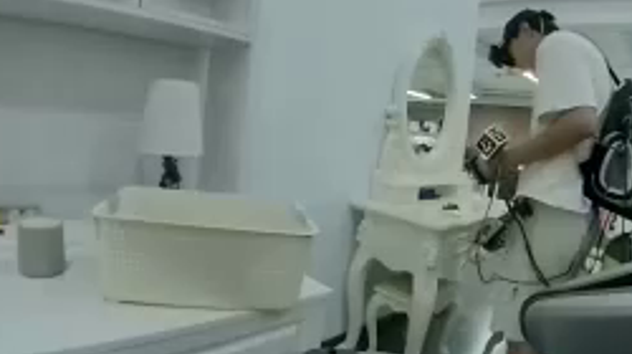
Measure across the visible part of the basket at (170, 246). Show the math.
Real size ~ 32.3 cm
Opposite edges: (99, 241), (306, 259)
Size in pixels = sqrt((306 - 99)**2 + (259 - 241)**2) = 208 px
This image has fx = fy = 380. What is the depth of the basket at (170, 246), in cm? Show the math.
Distance from the camera = focal length * real size / size in pixels = 380 * 32.3 / 208 = 59.0 cm
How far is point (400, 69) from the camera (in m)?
1.739
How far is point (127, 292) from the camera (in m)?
0.547
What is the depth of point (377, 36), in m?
1.595
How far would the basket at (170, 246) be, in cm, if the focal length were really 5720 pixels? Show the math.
Distance from the camera = focal length * real size / size in pixels = 5720 * 32.3 / 208 = 888.2 cm
